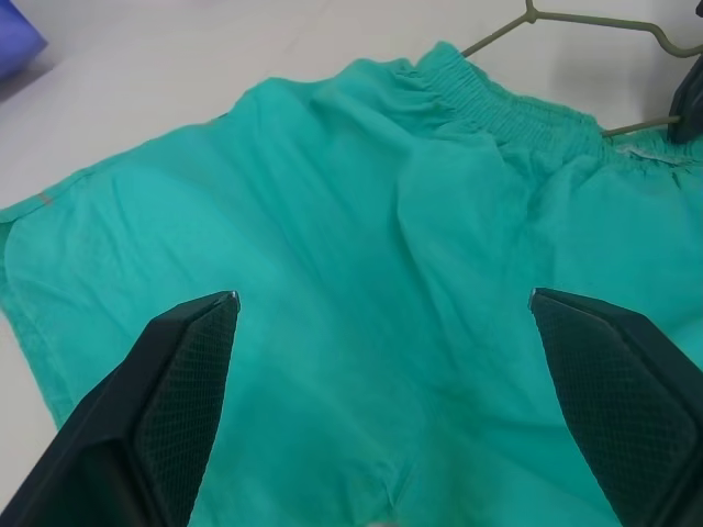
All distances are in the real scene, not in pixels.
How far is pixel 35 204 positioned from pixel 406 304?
8.88 inches

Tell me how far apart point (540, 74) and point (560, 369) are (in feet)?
0.978

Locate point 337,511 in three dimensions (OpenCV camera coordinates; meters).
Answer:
(-0.005, 0.091, 0.160)

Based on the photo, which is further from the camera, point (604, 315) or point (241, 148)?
point (241, 148)

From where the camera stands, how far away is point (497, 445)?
17.3cm

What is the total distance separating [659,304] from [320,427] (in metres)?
0.156

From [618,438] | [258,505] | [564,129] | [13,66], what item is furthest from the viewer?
[13,66]

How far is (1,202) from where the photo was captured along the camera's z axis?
29.4cm

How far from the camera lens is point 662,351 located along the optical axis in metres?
0.068

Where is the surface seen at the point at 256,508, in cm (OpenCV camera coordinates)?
(-3.5, 8.9, 15.7)

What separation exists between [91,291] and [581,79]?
35.0 cm

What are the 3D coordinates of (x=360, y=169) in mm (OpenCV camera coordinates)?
(5, -56, 252)

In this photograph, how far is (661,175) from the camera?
22.9 cm

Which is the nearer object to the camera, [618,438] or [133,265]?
[618,438]

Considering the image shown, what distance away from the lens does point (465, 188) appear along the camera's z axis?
223 millimetres

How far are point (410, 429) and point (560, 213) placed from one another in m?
0.130

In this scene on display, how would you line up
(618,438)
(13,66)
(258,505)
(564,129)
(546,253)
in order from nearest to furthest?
1. (618,438)
2. (258,505)
3. (546,253)
4. (564,129)
5. (13,66)

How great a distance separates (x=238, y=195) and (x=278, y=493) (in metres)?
0.155

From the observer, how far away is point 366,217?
23.6 cm

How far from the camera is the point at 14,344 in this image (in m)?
0.227

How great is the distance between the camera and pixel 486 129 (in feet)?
0.869

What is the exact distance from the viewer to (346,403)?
17.5 cm

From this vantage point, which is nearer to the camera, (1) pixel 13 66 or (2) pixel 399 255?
(2) pixel 399 255
